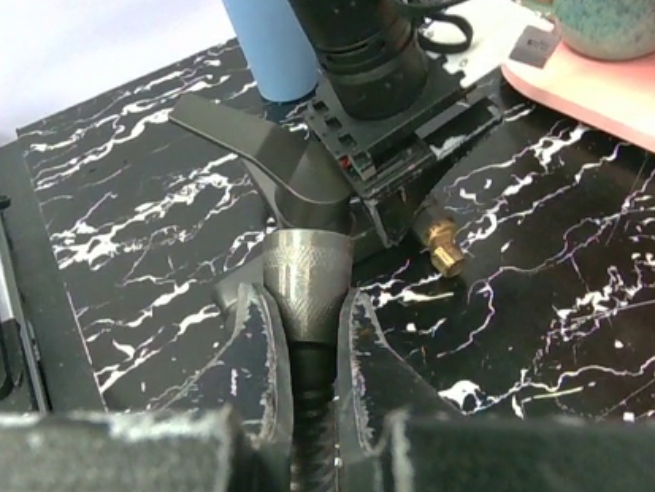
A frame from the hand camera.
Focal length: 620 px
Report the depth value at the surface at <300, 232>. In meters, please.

0.141 m

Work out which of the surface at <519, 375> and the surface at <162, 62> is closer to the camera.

the surface at <519, 375>

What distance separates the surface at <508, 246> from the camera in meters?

0.443 m

